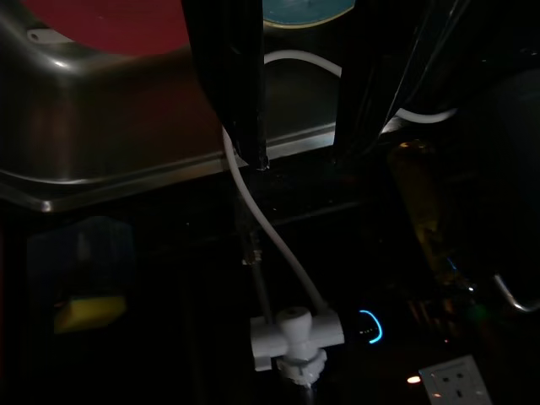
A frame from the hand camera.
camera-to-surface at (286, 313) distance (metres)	0.304
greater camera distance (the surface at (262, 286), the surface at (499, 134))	surface at (262, 286)
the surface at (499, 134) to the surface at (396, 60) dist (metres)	0.395
